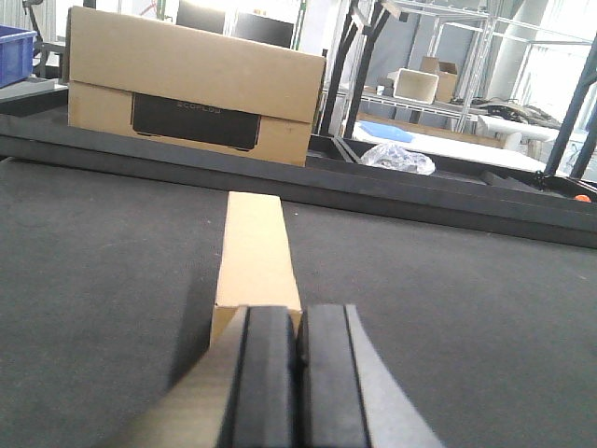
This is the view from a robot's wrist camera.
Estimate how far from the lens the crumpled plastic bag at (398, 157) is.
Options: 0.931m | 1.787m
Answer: 1.787m
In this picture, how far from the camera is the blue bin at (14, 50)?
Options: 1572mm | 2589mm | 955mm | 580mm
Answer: 1572mm
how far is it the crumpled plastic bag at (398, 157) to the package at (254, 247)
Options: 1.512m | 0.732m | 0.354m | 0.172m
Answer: 1.512m
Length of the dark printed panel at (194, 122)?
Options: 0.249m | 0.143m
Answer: 0.249m
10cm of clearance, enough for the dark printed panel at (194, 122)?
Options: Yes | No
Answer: Yes
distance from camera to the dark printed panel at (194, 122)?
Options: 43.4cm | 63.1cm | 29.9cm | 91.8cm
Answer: 91.8cm
